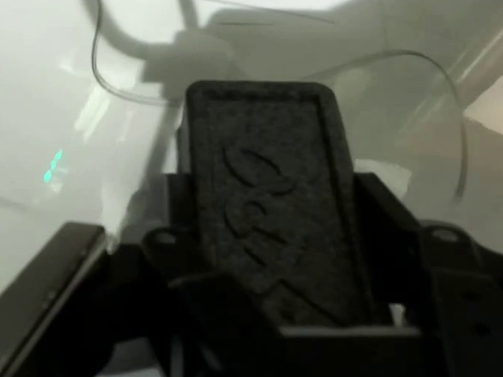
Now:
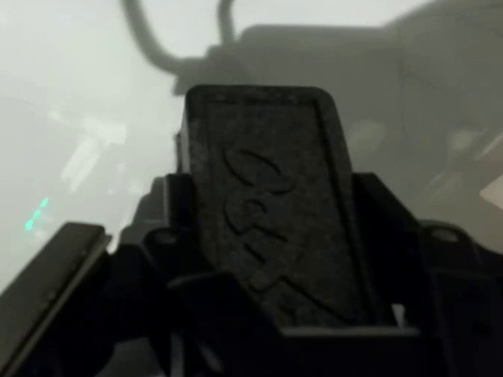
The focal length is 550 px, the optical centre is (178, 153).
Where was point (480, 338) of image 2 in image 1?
on the gripper
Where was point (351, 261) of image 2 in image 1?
on the gripper
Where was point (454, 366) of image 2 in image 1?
on the gripper
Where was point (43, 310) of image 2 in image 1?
on the gripper
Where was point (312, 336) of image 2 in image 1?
on the gripper
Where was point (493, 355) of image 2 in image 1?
on the gripper
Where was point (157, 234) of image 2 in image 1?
on the gripper
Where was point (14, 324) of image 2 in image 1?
on the gripper
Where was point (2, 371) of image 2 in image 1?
on the gripper
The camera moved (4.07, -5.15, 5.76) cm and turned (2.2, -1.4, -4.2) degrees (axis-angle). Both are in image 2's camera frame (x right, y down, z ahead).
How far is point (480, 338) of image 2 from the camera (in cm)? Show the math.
In image 1: it moves with the camera, so can't triangulate
Depth ≈ 8.6 cm
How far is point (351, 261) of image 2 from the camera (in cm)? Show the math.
In image 1: it moves with the camera, so can't triangulate
Depth ≈ 14.2 cm
